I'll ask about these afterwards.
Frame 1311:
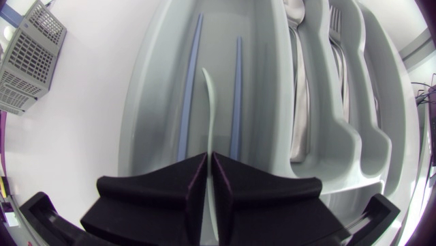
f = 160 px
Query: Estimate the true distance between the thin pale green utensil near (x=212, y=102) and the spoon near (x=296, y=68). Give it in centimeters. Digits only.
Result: 8.4
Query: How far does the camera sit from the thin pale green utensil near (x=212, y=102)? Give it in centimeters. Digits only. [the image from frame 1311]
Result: 12.3
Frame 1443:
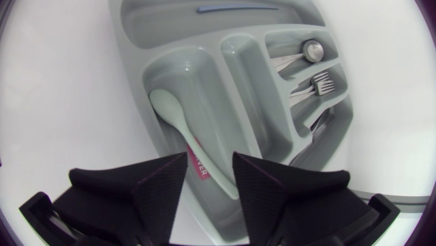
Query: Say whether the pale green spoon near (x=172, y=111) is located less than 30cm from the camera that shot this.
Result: yes
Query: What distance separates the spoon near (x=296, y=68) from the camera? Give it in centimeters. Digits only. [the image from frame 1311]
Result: 12.2
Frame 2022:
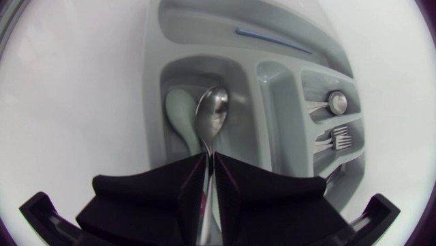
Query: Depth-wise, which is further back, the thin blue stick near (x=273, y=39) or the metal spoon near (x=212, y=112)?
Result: thin blue stick
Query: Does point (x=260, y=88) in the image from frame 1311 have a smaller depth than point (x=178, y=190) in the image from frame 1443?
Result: no
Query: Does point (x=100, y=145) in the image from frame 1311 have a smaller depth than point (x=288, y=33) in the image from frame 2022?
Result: yes
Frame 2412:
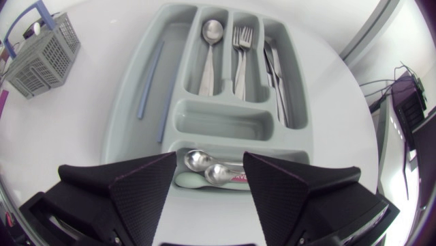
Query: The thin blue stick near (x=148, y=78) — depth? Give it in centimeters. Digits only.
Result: 24.7
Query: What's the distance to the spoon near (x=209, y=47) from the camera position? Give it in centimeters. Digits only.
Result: 28.3
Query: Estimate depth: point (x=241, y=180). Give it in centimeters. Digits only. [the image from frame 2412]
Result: 19.5
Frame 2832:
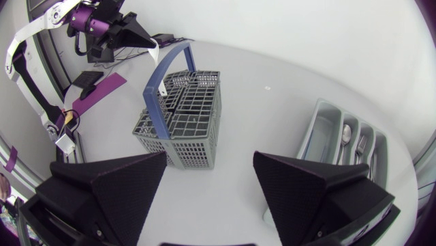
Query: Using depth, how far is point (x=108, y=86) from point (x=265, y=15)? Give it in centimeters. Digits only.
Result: 87.0
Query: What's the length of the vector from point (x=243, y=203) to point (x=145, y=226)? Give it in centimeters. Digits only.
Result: 20.8
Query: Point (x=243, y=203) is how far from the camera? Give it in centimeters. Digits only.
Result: 26.3
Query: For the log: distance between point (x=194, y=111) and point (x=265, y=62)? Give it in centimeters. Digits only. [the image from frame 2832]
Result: 52.2
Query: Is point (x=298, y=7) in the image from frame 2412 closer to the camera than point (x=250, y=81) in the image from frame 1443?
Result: no
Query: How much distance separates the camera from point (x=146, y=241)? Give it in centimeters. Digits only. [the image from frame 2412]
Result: 6.1
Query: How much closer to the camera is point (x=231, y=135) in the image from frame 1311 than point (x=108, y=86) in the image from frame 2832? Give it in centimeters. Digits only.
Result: 56.9
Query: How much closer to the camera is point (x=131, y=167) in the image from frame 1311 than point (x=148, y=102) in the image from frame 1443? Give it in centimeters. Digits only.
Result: 2.8
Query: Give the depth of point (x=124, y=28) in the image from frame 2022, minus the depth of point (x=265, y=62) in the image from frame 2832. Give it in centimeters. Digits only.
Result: -54.9
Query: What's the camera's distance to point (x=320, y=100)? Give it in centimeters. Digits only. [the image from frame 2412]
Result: 27.8
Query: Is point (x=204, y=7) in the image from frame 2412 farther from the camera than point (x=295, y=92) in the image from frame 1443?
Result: yes
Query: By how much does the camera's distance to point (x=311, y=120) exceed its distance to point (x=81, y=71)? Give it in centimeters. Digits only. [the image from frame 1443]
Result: 9.0
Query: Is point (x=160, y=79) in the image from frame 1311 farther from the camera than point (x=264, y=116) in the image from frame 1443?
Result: no
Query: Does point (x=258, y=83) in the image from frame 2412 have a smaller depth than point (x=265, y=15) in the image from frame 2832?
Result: yes
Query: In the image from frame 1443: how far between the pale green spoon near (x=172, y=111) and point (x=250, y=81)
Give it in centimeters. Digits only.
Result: 8.6
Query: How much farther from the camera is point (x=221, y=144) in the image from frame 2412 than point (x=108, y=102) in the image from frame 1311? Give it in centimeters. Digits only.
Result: 4.4
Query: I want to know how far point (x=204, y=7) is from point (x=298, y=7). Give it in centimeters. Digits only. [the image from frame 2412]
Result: 47.2
